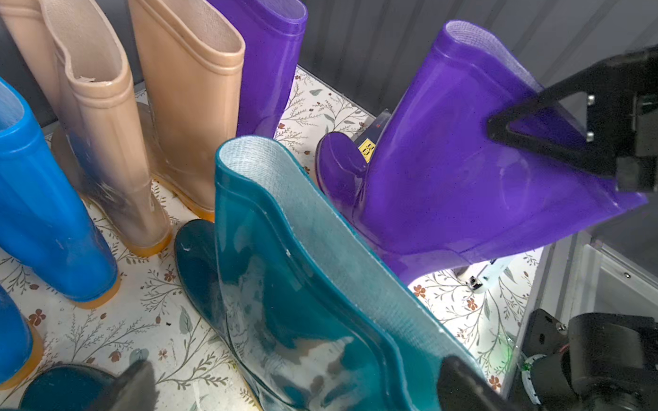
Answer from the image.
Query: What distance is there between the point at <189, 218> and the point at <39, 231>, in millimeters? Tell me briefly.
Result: My estimate is 211 millimetres.
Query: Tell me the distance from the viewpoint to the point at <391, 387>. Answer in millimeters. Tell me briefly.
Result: 141 millimetres or so.
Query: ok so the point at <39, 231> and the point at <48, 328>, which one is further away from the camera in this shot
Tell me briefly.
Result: Looks like the point at <48, 328>.
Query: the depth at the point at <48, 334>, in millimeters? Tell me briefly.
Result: The depth is 320 millimetres.
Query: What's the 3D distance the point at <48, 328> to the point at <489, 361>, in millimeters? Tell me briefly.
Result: Around 534 millimetres, point to point.
